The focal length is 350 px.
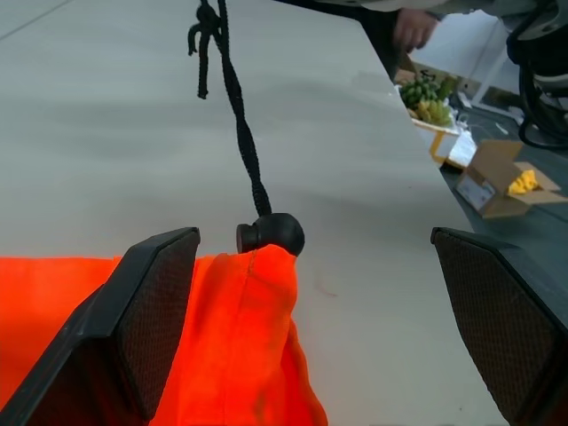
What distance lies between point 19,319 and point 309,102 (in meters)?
0.286

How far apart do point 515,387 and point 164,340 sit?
7.1 centimetres

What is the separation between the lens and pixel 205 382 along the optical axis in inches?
4.00

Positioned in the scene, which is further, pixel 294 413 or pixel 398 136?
pixel 398 136

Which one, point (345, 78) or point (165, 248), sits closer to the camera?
point (165, 248)

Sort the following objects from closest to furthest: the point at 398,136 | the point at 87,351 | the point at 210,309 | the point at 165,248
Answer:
the point at 87,351
the point at 165,248
the point at 210,309
the point at 398,136

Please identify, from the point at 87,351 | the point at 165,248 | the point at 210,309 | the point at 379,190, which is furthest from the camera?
the point at 379,190

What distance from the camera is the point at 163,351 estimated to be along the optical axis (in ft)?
0.242

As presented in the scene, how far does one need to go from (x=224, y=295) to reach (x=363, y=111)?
0.299 m

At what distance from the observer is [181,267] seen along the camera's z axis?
8.8cm

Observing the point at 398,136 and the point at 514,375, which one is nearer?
the point at 514,375

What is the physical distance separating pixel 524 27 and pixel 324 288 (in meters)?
0.236

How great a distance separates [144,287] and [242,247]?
0.150 ft

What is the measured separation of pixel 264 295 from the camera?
102mm

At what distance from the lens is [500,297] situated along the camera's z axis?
2.81 inches

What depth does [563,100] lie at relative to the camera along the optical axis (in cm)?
28.1

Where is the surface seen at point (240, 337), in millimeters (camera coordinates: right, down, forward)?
(-13, 36, 102)

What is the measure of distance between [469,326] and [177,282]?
0.071 m

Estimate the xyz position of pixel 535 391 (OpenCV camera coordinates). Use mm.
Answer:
(45, 32, 61)

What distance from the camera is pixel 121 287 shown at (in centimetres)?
6.4

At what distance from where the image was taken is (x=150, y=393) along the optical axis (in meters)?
0.067

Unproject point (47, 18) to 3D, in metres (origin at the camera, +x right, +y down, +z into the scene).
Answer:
(-0.236, -0.197, 0.345)

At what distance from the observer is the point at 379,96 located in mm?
397
